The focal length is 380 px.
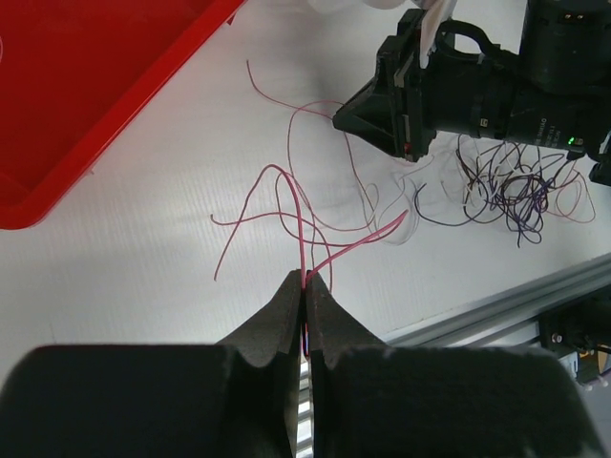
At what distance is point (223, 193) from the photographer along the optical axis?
34.0cm

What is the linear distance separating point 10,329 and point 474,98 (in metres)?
0.378

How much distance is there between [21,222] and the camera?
21.7cm

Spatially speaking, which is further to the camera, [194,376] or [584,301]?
[584,301]

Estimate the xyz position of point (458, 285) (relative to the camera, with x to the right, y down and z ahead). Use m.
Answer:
(0.185, 0.062, 0.457)

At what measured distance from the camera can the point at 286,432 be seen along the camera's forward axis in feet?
0.210

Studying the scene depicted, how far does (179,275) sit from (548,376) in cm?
32.6

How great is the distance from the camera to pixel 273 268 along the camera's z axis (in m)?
0.362

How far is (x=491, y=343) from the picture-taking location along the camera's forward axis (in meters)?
0.484

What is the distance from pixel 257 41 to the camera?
346mm

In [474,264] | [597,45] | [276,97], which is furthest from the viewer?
[474,264]

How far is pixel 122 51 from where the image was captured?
29.8 cm

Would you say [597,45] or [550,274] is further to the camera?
[550,274]

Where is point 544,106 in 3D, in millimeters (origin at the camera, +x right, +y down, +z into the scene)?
(149, -81, 232)

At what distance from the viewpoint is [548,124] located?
236 mm

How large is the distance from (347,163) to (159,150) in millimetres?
181

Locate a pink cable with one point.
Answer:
(300, 218)

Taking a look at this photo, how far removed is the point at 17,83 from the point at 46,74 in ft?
0.065
